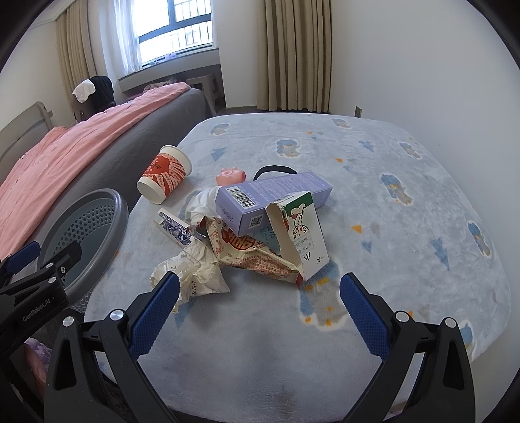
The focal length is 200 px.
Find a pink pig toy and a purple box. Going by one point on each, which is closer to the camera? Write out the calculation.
Pink pig toy: at (228, 176), depth ≈ 29.3 cm
Purple box: at (242, 203), depth ≈ 18.2 cm
Compare the depths: 18.2 < 29.3
Closer to the camera: purple box
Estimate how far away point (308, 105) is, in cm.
169.9
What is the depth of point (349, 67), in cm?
104.2
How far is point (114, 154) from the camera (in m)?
0.473
